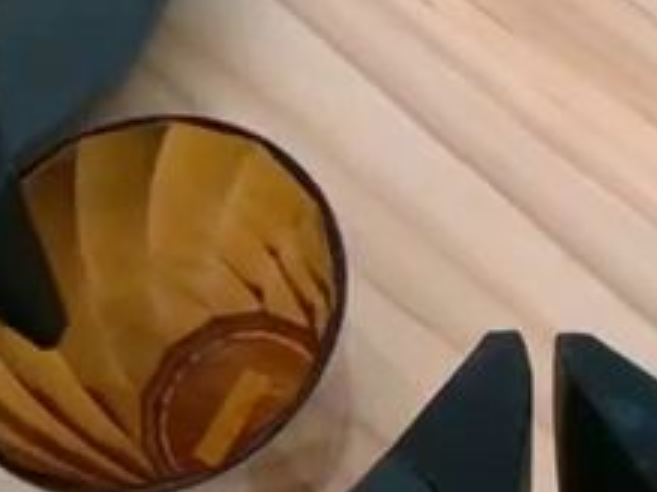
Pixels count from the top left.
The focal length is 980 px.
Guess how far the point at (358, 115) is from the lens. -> ~36.1 cm
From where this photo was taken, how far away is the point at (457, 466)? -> ~7.2 cm
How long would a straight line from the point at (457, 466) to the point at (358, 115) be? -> ~29.6 cm
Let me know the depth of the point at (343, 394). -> ~31.7 cm
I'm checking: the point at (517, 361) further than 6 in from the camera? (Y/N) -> N
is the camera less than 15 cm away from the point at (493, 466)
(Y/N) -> Y
